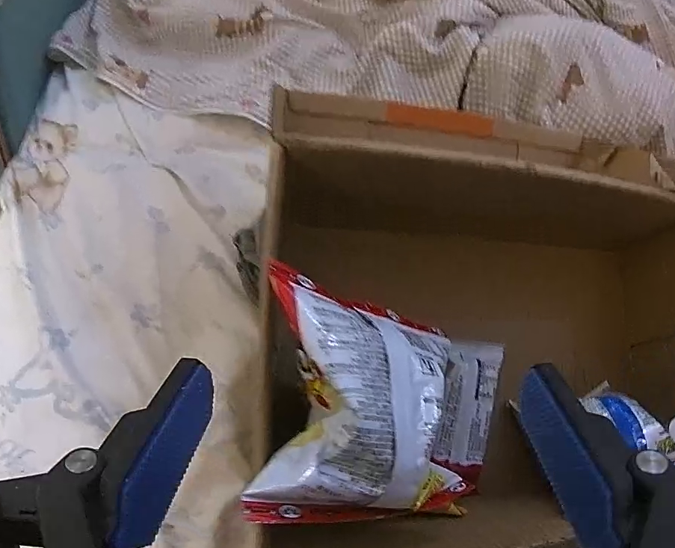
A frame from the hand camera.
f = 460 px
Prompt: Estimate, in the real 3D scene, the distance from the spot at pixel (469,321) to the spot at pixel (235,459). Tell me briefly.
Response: About 17 centimetres apart.

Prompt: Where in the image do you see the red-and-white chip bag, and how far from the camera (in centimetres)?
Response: (362,409), 15 centimetres

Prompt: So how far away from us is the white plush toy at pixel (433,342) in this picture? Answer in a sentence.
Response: I can't tell, because I don't see any white plush toy.

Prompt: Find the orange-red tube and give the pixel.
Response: The camera can't see the orange-red tube from here.

